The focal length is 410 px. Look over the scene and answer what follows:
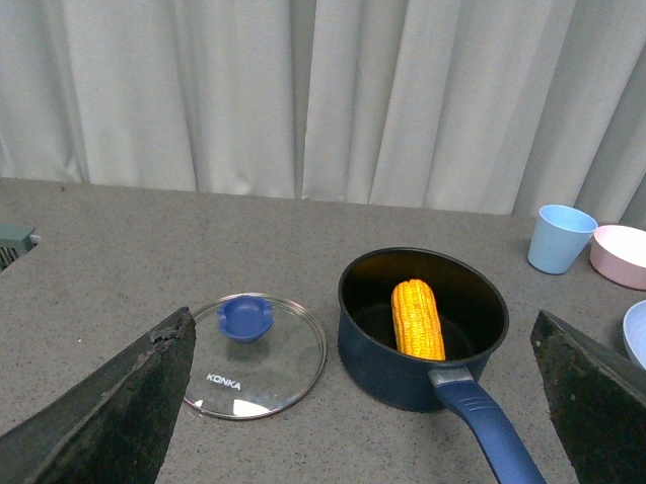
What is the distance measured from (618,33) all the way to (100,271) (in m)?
0.801

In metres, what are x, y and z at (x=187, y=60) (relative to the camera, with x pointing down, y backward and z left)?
(-0.287, -0.640, 0.214)

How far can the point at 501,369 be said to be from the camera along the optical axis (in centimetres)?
43.9

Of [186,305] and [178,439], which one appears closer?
[178,439]

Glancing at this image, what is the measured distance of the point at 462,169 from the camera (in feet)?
2.298

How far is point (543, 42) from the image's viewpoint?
0.592 meters

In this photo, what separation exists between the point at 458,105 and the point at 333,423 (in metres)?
0.520

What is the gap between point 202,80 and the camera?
0.651 m

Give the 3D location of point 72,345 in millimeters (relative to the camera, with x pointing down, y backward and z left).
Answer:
(112, -430, 270)

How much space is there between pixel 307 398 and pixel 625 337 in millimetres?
370

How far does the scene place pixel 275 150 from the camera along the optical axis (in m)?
0.696

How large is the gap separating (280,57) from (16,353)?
1.682 ft

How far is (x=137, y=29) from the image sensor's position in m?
0.604

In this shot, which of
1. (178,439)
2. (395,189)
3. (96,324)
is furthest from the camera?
(395,189)

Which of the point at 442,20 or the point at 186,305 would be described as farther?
the point at 442,20

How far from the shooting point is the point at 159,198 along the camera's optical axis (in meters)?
0.717

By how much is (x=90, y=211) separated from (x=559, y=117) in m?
0.793

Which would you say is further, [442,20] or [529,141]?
[529,141]

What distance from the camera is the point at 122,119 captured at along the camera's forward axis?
0.682m

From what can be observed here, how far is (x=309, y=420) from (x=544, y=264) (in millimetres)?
426

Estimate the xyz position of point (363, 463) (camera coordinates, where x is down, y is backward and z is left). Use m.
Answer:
(0.190, -0.342, -0.035)

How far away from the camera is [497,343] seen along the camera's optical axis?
35.2 cm

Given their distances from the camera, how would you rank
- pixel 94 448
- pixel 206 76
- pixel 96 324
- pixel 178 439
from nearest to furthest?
pixel 94 448, pixel 178 439, pixel 96 324, pixel 206 76
